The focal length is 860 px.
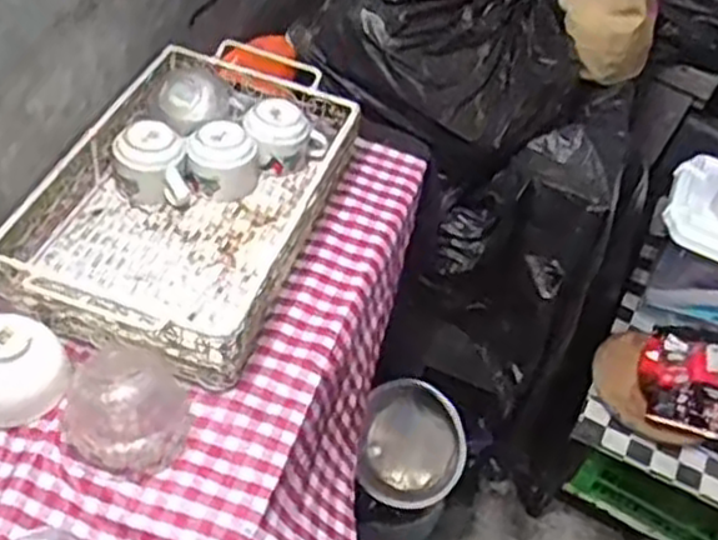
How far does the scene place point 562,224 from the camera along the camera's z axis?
116.7 cm

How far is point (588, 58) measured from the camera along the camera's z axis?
132.0cm

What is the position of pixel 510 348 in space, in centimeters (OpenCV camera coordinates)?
(23.5, 12.2, 134.8)

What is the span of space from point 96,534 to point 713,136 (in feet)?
4.689

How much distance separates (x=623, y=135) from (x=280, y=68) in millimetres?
521

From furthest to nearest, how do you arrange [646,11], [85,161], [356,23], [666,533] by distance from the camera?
[666,533]
[646,11]
[356,23]
[85,161]

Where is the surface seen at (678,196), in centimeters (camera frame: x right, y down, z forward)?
(53.2, -12.2, 143.9)

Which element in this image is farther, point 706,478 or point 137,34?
point 706,478

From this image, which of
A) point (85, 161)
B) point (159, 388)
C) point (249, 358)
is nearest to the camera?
point (159, 388)

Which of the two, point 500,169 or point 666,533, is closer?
point 500,169

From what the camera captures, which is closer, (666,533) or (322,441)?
(322,441)

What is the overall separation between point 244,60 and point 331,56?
0.122m

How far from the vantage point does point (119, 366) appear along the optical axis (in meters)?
0.763

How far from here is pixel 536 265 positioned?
120.7 centimetres

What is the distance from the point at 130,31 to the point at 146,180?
18.3 cm

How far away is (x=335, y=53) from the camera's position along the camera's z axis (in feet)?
3.713

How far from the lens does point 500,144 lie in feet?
3.830

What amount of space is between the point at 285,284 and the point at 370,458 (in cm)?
69.0

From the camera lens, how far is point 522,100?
1.185 meters

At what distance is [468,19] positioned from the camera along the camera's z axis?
1169 millimetres

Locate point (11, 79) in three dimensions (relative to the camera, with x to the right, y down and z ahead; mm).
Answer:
(-330, -181, 815)

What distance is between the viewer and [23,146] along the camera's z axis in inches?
33.91

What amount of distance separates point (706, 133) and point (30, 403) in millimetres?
1404
